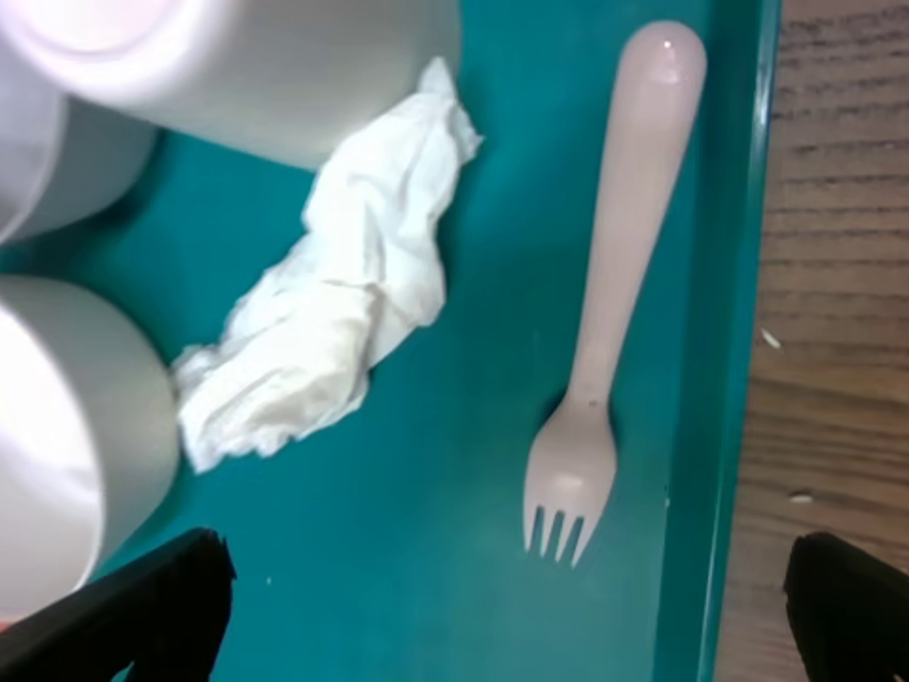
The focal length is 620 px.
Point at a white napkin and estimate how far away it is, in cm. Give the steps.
Location: (343, 300)
Edge pixels: (293, 246), (408, 333)
Size in pixels = √((408 − 293)² + (333 − 246)²) = 144 px
Real size ≈ 4.3 cm
Depth = focal length × real size / size in pixels = 620 × 4.3 / 144 = 18.5 cm
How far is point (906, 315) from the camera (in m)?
0.161
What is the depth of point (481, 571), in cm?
20.6
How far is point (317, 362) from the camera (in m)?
0.185
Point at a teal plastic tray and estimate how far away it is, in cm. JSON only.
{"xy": [392, 588], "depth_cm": 21.7}
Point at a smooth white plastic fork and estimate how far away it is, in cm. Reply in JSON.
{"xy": [661, 65], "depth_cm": 15.3}
